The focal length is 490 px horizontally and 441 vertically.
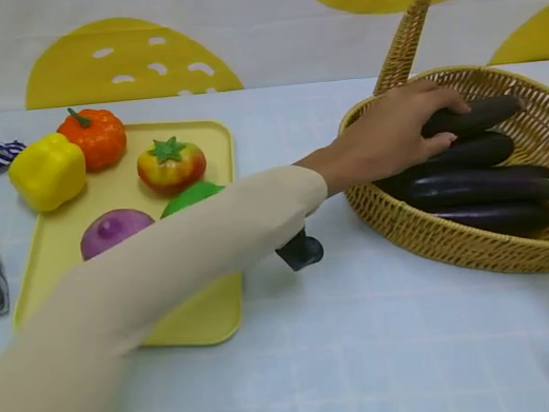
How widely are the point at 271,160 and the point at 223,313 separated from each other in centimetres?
22.0

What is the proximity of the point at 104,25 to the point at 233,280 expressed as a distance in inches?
14.49

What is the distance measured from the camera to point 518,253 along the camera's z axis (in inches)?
18.51

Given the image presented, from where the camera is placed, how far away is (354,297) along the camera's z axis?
497mm

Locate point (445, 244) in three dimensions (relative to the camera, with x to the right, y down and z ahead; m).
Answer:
(0.155, 0.039, 0.489)

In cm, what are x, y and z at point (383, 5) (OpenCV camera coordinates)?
(12.7, -26.5, 59.3)

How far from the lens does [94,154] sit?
533mm

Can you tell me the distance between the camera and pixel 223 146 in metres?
0.586

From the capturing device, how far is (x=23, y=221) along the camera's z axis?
1.700 feet

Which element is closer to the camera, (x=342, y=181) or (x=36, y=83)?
(x=342, y=181)

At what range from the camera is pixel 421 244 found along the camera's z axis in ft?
1.673

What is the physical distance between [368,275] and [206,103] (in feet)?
1.089

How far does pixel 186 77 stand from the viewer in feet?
2.061

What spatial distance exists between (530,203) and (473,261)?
82 mm

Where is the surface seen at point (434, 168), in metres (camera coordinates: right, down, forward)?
(0.162, -0.044, 0.537)

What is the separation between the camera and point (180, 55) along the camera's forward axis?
23.58 inches

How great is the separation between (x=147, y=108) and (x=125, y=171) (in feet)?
0.449

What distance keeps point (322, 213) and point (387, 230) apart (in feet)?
0.233

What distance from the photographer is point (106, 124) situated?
0.536 m
